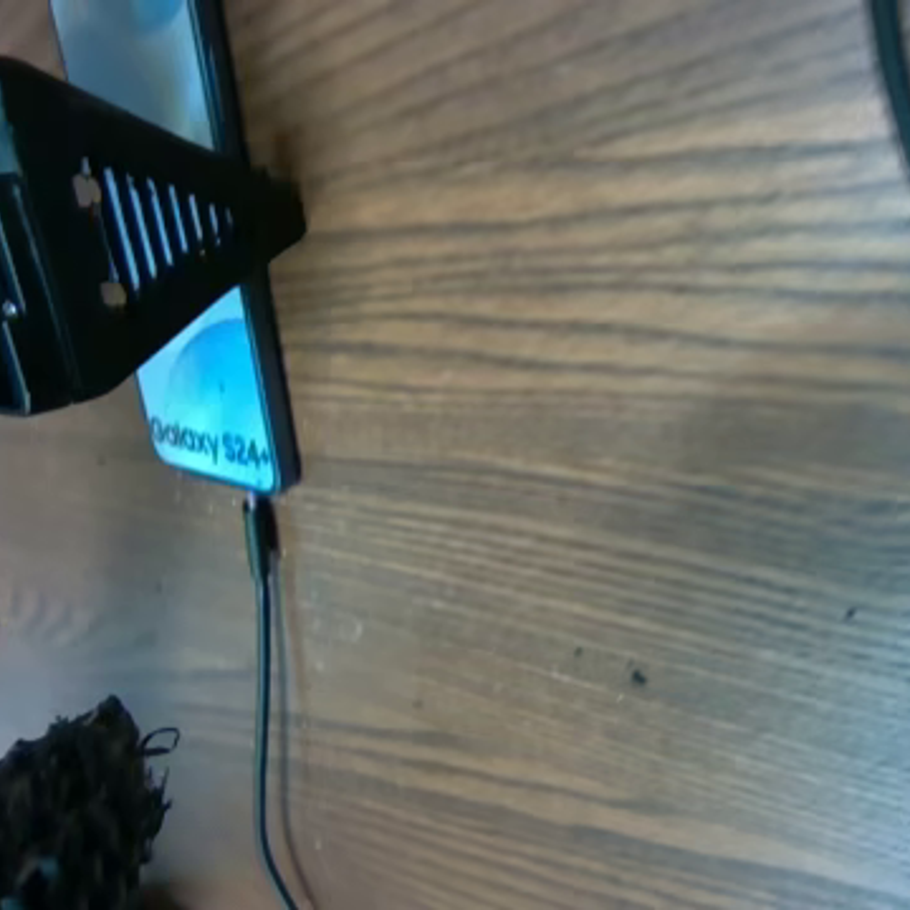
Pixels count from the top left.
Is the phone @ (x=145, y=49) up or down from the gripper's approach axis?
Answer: up
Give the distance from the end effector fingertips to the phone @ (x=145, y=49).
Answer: 23.6cm
